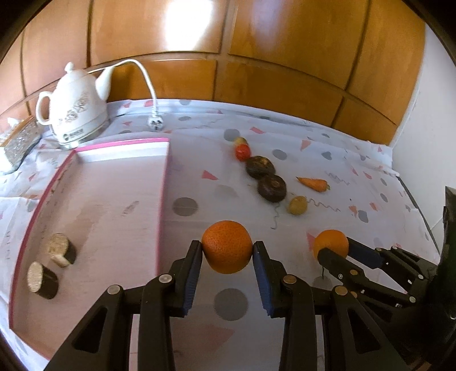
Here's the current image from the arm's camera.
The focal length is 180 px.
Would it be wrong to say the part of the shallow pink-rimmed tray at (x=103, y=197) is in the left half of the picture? No
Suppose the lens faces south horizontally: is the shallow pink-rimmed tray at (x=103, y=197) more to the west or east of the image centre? East
